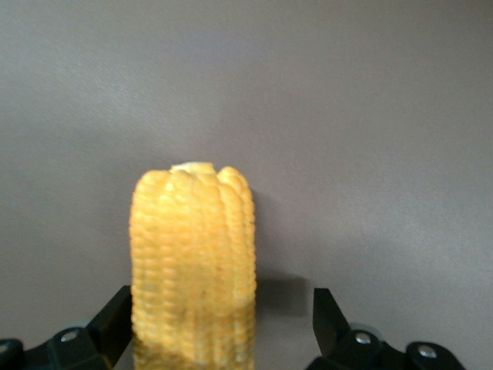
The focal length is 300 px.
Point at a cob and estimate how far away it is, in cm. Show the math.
Position in the image: (193, 270)
Opposite edges: (131, 267), (255, 265)
Size in pixels = √((255 - 131)² + (267 - 265)²) = 124 px
Real size ≈ 4.7 cm
Distance = focal length · real size / size in pixels = 300 · 4.7 / 124 = 11.4 cm
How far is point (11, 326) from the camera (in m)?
0.15
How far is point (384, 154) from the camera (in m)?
0.15
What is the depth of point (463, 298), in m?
0.16
